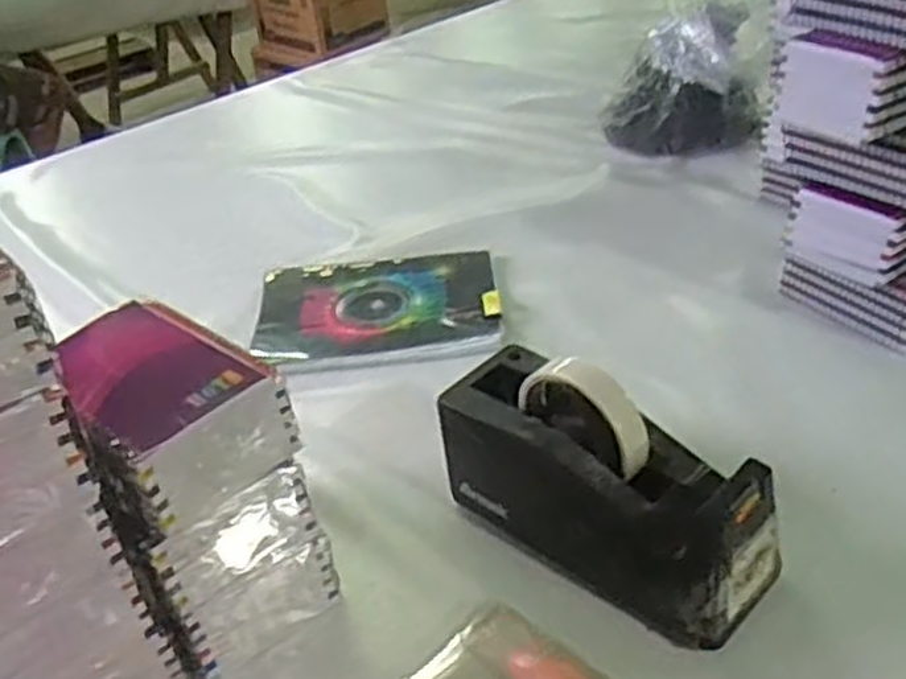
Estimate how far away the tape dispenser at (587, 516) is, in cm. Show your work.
Opposite edges: (446, 390), (771, 587)
Real size ≈ 22.6 cm
Size in pixels = sqrt((771 - 446)^2 + (587 - 390)^2) = 380 px
Focal length ≈ 910 px
Distance = focal length * real size / size in pixels = 910 * 22.6 / 380 = 54.1 cm
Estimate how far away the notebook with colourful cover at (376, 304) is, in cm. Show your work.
Opposite edges: (255, 325), (500, 302)
Real size ≈ 22.5 cm
Size in pixels = sqrt((500 - 255)^2 + (325 - 302)^2) = 246 px
Distance = focal length * real size / size in pixels = 910 * 22.5 / 246 = 83.2 cm
